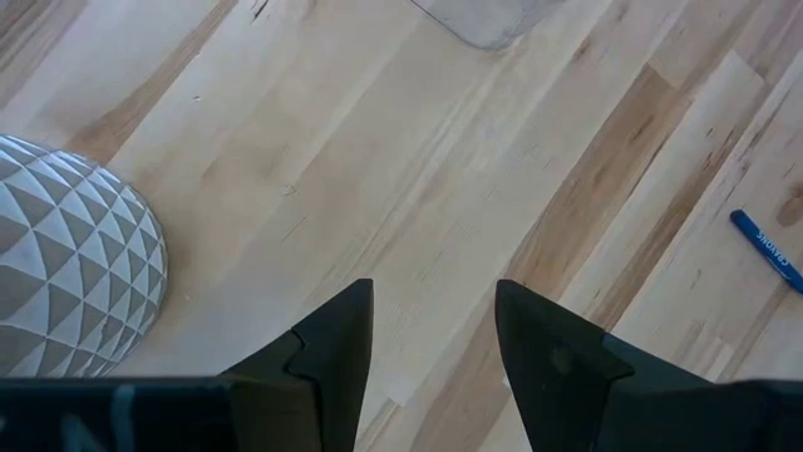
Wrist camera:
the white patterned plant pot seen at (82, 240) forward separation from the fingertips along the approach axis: 0.043 meters
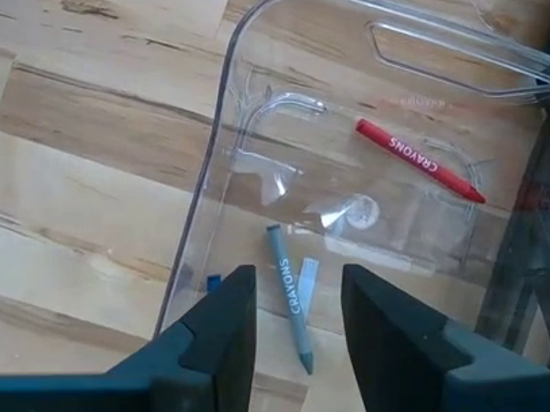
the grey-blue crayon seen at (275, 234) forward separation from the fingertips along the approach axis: 0.139 meters
